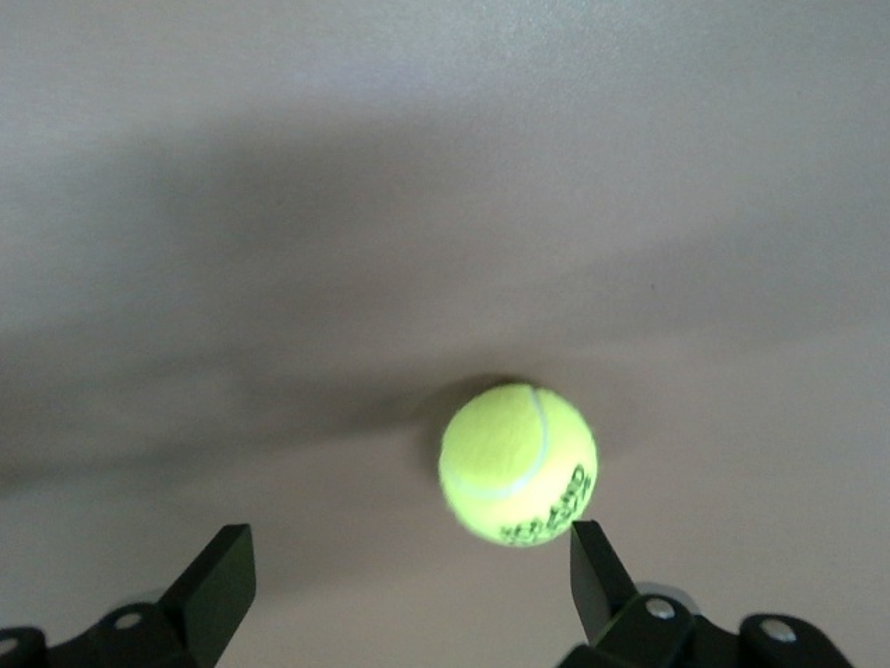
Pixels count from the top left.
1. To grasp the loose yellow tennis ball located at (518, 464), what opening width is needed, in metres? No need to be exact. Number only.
0.07
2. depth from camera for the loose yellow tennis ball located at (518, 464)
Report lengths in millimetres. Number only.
214
